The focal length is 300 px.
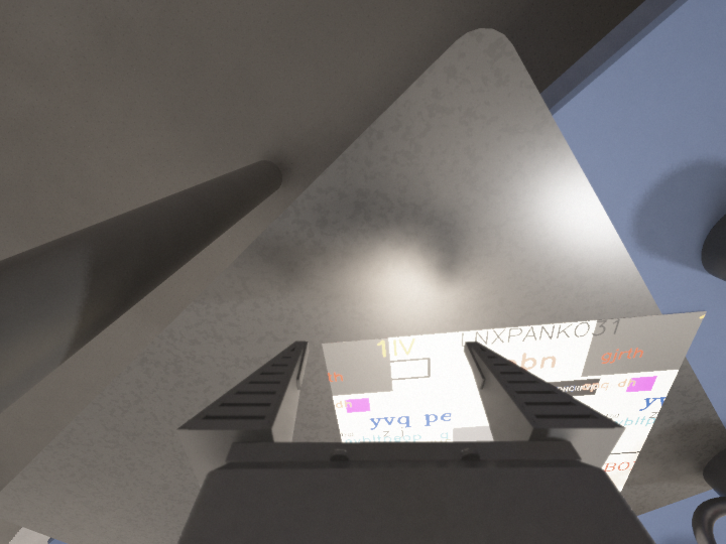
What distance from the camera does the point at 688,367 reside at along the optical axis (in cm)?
18.2

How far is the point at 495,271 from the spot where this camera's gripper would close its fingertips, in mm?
68

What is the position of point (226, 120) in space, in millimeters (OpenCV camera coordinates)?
(-358, -398, 797)

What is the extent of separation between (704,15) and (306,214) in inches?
6.48

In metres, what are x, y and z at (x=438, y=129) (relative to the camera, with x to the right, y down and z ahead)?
(0.031, -0.058, 0.124)

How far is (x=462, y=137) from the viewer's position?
0.412 feet

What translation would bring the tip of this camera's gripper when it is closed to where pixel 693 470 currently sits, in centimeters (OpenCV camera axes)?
(23.7, 11.7, 9.4)

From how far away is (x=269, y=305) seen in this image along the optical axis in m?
0.162

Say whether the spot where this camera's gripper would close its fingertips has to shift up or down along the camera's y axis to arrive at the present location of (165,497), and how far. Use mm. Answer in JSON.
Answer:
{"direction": "down", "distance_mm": 147}

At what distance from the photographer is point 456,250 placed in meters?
0.148

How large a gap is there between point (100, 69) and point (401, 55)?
2.426ft

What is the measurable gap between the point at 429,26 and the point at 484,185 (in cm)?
79.3

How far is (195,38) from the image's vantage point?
0.720 meters

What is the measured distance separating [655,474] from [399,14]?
89.4 centimetres

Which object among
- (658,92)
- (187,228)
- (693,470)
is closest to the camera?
(658,92)

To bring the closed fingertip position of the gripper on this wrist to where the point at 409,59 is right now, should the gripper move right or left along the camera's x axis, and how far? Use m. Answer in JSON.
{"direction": "right", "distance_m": 0.104}

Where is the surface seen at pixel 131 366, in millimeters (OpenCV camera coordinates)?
(-138, 56, 181)

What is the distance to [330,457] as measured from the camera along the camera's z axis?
0.078 meters

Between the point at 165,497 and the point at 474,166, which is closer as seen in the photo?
the point at 474,166

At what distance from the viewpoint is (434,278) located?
0.508 feet

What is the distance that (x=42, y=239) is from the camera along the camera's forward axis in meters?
0.942

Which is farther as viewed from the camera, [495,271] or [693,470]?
[693,470]

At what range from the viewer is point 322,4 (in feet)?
2.271

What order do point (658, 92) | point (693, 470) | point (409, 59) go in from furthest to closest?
point (409, 59), point (693, 470), point (658, 92)

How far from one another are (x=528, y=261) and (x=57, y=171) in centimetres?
120.5

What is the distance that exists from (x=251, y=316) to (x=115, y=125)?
962 mm
